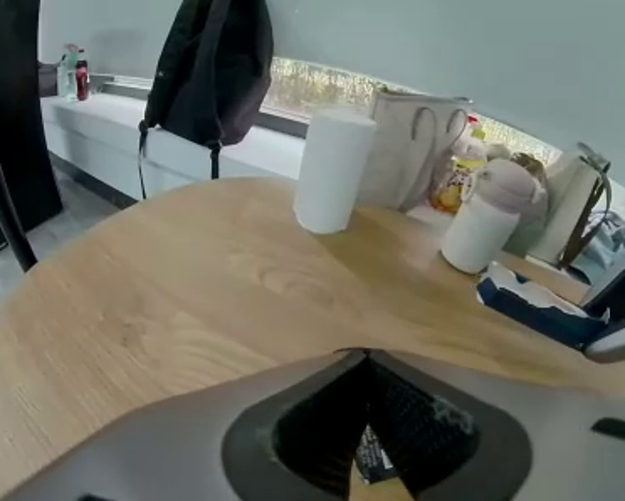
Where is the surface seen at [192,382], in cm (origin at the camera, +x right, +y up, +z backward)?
(-7.7, -8.2, -14.9)

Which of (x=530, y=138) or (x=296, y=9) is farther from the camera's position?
(x=296, y=9)

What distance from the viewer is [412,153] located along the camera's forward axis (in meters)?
0.395

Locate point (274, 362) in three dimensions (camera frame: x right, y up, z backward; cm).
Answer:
(-2.7, -7.5, -16.8)

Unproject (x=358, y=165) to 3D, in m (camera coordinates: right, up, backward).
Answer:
(0.047, 0.090, -0.254)

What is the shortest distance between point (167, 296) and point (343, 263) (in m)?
0.161

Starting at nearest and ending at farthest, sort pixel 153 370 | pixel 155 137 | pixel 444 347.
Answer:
pixel 153 370 < pixel 444 347 < pixel 155 137

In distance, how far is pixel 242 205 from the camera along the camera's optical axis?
31.3 cm

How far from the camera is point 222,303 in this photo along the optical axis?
0.199 meters

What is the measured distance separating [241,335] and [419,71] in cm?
65.7

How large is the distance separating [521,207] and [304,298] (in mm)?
237

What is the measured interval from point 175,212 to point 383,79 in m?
0.568

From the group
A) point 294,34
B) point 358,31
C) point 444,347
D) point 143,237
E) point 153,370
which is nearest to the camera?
point 153,370

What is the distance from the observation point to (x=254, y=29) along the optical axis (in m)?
0.481

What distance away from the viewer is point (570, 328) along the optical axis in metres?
0.143

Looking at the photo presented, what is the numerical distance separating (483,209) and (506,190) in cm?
3.1

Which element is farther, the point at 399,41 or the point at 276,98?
the point at 276,98

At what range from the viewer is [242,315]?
7.63 inches

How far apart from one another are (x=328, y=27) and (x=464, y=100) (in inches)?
15.57

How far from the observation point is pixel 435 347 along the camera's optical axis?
0.186m

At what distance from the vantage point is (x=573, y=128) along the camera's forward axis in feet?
1.243

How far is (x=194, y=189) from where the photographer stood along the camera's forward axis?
0.328m
